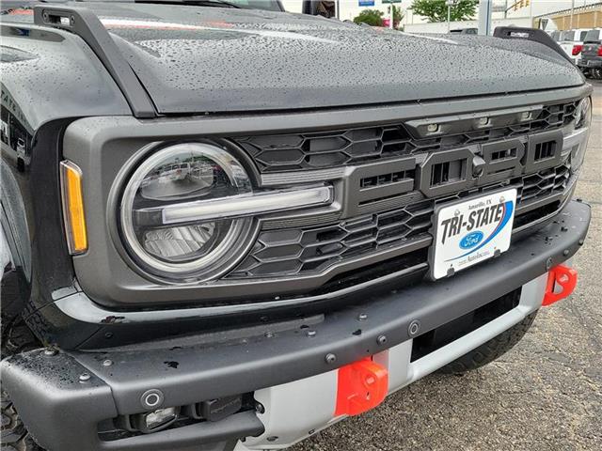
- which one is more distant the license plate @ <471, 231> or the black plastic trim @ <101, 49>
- The license plate.
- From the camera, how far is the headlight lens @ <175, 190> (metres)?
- 1.81 meters.
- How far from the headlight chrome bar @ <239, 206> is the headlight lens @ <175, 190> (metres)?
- 0.13 meters.
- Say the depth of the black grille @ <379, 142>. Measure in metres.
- 2.00 meters.
